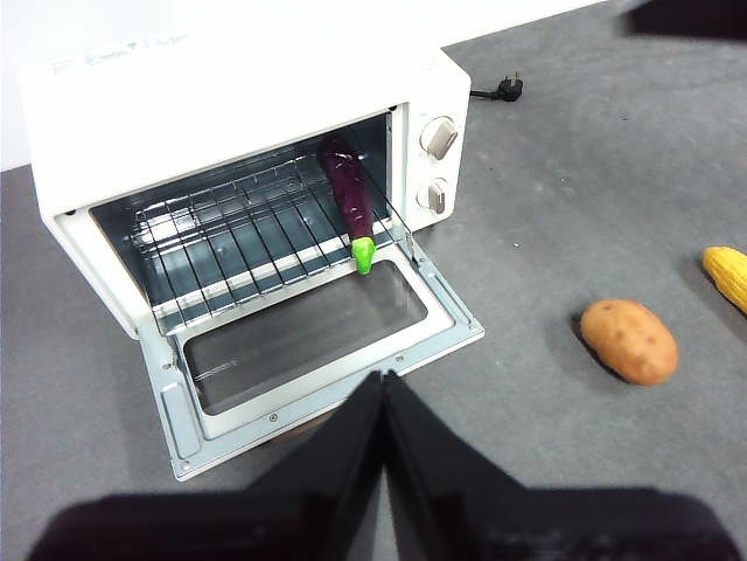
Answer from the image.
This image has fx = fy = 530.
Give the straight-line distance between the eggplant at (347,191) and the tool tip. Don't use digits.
Forty-one centimetres.
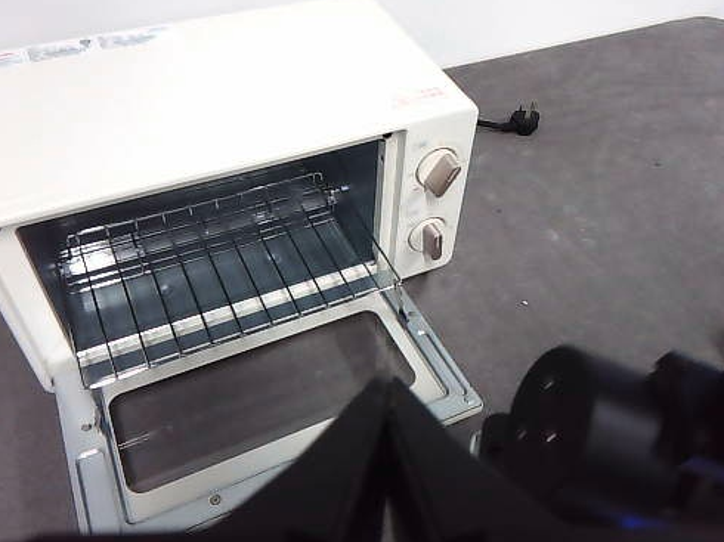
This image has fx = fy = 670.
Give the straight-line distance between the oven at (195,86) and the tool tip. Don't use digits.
Forty-five centimetres.
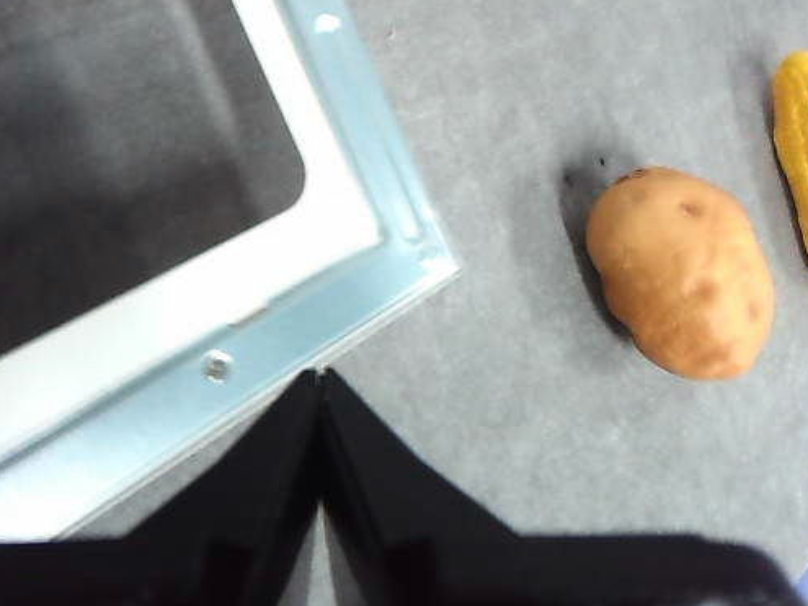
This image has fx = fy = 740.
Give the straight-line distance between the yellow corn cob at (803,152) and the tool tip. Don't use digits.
Thirty-eight centimetres.
